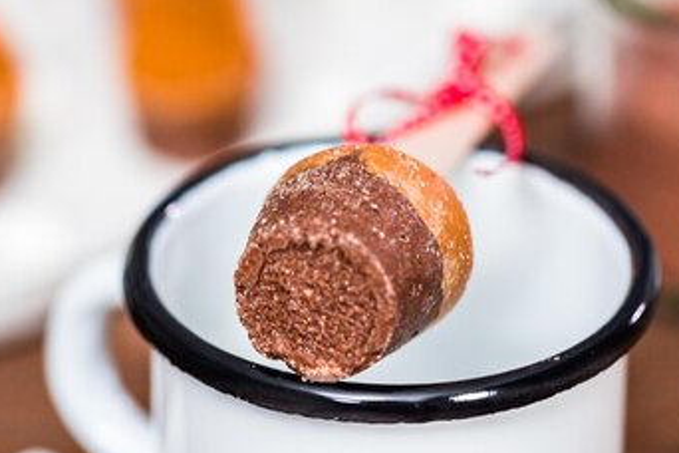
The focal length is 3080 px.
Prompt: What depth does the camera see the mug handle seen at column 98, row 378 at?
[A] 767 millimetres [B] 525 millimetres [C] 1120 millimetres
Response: B

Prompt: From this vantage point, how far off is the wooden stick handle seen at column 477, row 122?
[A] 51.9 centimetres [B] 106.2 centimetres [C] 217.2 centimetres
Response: A

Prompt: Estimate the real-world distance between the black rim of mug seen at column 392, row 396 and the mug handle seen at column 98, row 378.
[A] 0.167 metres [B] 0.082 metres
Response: B

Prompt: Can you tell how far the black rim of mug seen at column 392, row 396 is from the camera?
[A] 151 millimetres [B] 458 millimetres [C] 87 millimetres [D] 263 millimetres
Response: B

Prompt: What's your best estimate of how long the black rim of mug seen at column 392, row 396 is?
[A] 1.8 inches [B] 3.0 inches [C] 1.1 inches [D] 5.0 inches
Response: B

